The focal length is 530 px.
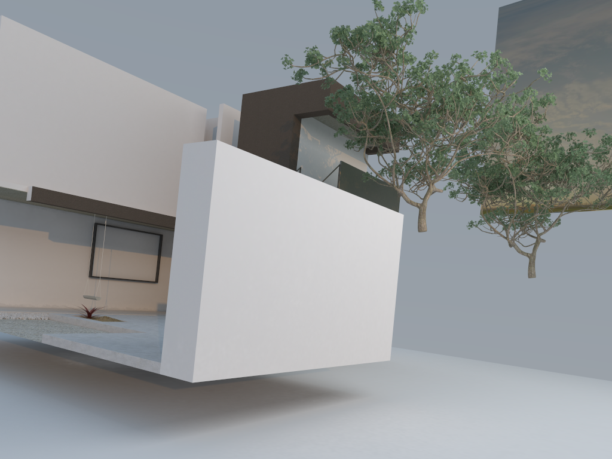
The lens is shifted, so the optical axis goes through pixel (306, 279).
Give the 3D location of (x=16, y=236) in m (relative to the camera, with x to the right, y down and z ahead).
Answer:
(-6.04, -0.88, 11.01)

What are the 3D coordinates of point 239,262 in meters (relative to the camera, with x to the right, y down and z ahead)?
(-0.69, -0.18, 5.48)

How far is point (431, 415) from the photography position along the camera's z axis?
25.2ft

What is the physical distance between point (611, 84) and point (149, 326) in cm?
1848

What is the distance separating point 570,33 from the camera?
2020 cm

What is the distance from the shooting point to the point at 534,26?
69.8 feet

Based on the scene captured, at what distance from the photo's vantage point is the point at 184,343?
17.0ft

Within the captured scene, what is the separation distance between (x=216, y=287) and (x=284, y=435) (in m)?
1.88

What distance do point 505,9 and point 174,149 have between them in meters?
16.4

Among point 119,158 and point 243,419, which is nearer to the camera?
point 243,419

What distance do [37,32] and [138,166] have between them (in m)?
3.53

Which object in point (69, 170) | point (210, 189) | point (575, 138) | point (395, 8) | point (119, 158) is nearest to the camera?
point (210, 189)

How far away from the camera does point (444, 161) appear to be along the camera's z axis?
10908 millimetres

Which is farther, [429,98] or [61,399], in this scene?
[429,98]

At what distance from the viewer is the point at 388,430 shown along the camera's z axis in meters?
6.56

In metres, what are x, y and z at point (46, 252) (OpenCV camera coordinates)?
(-5.68, -0.59, 11.54)

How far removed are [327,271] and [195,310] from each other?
223 cm

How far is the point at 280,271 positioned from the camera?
6.05 metres

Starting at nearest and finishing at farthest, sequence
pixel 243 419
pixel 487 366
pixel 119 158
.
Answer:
pixel 243 419
pixel 119 158
pixel 487 366

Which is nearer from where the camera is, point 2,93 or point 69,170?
point 2,93

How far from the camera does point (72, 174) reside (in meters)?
11.9

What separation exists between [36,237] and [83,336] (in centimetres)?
556

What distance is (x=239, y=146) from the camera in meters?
13.5
